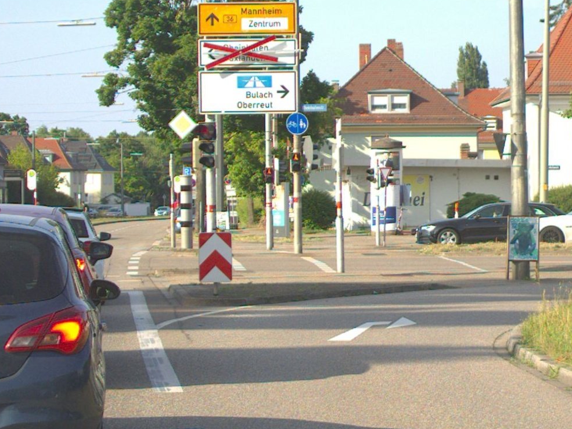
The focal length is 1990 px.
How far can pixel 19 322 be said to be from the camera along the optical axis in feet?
32.5

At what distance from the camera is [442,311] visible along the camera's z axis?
28800mm

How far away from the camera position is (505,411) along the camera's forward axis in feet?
49.3

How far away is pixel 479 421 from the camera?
14.5 m

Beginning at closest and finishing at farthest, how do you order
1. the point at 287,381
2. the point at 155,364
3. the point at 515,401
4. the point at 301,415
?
the point at 301,415 → the point at 515,401 → the point at 287,381 → the point at 155,364

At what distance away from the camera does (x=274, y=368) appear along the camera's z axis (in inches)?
739

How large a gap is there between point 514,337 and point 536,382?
20.0 ft

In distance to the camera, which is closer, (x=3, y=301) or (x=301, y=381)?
(x=3, y=301)

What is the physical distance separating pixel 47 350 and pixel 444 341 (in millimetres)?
13298

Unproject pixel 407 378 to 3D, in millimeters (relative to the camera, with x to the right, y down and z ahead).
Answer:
(1090, 1452, 17722)

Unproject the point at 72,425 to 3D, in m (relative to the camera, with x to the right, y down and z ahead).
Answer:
(-1.05, 1.04, 9.86)

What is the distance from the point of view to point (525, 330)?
81.3ft

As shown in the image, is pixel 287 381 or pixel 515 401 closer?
pixel 515 401

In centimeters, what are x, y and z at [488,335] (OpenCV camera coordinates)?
(243, 145, 2388)

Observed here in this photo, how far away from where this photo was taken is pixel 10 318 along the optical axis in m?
9.94

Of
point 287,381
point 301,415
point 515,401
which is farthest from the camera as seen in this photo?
point 287,381

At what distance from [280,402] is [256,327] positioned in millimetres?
9412

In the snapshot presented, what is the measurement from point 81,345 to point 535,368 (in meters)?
9.62

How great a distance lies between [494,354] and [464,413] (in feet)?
19.5

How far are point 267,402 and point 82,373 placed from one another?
5.68 metres

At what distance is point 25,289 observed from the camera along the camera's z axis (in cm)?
990

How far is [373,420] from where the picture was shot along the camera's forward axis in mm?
14433

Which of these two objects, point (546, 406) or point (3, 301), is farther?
point (546, 406)
